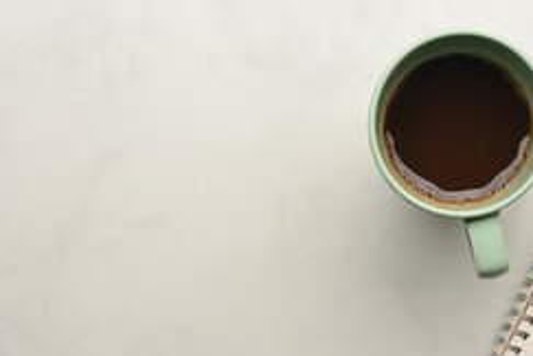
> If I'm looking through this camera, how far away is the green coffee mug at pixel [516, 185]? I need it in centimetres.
Roughly 77.3 cm from the viewpoint.
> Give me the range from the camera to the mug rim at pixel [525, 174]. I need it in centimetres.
Its depth is about 77.3 cm.
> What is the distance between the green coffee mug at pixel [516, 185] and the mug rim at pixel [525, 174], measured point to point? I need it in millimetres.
I get 7 mm.
